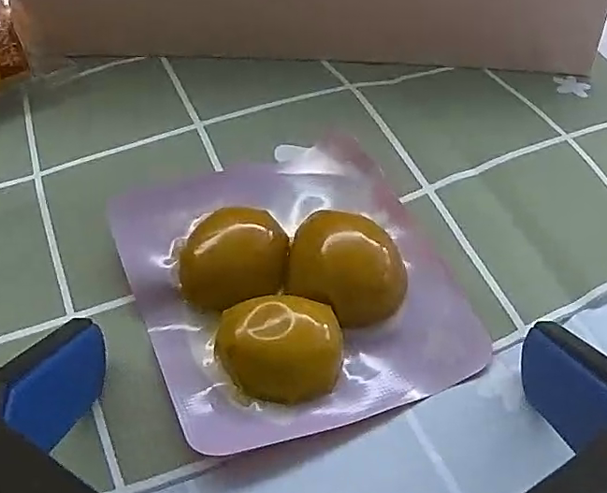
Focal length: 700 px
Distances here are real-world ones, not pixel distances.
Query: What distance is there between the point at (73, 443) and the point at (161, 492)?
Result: 23 mm
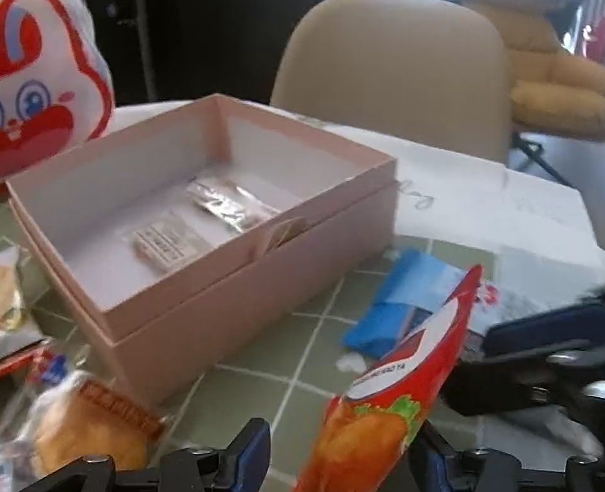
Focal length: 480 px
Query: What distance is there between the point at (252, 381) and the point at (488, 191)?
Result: 271 mm
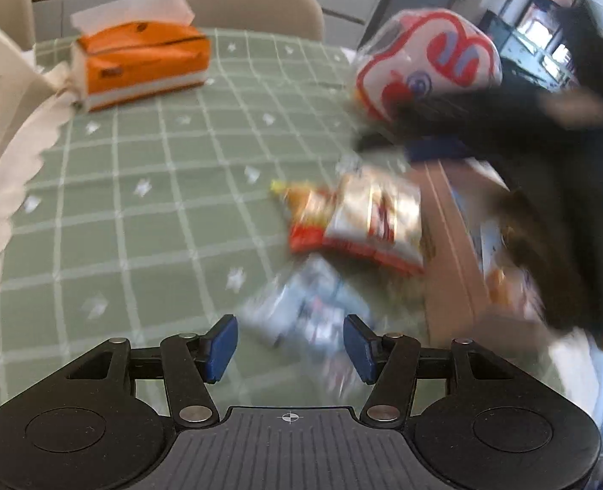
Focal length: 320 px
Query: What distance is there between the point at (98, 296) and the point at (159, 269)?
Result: 47 mm
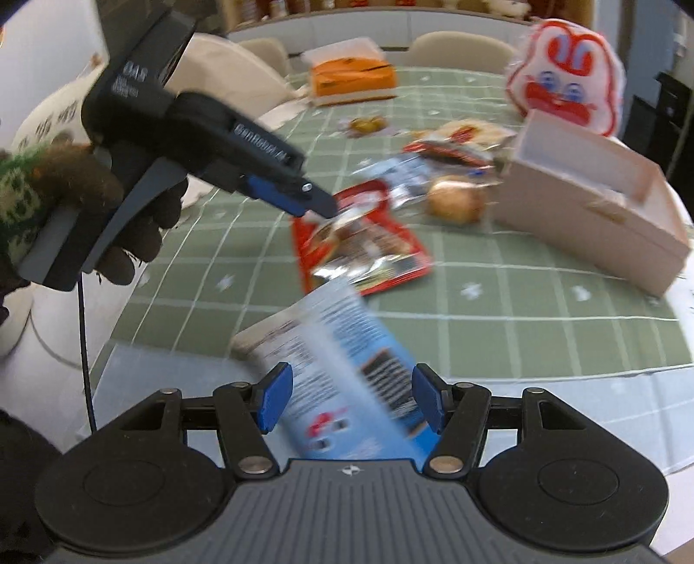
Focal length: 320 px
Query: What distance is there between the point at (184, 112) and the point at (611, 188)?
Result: 483 mm
